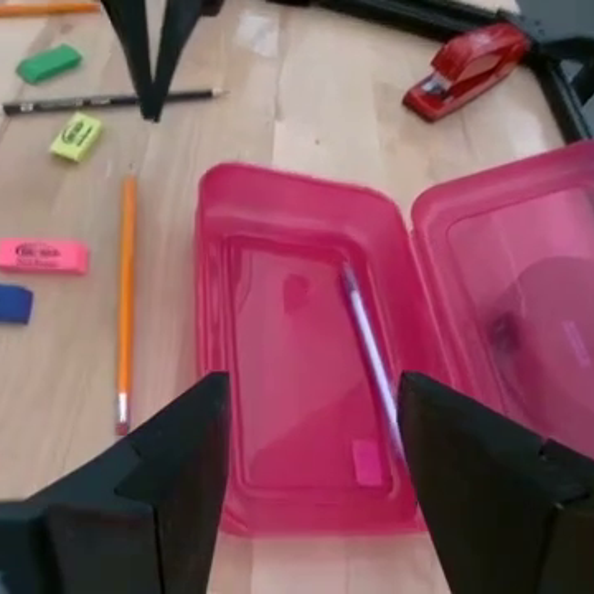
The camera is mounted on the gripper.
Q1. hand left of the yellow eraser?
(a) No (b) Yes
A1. a

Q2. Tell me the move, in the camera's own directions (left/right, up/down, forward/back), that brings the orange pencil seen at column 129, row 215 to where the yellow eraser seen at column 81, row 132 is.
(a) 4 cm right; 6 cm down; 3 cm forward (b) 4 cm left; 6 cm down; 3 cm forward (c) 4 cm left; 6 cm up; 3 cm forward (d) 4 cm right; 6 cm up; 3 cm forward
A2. c

